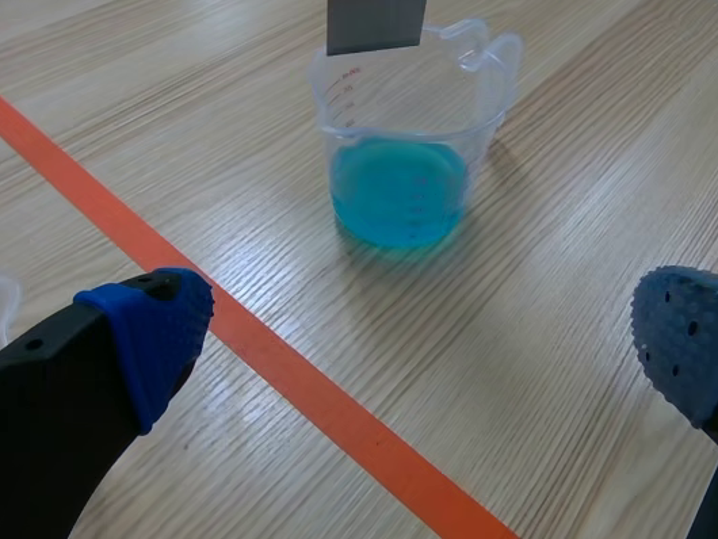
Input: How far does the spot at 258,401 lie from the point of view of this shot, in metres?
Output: 0.239 metres
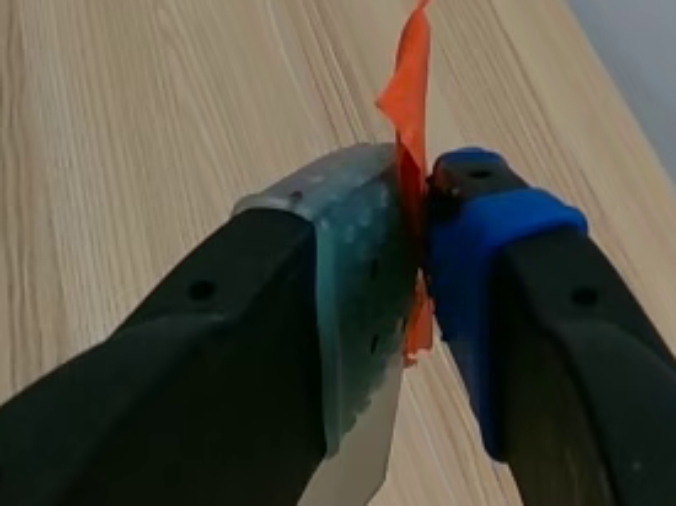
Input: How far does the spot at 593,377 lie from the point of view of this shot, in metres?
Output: 0.076 metres
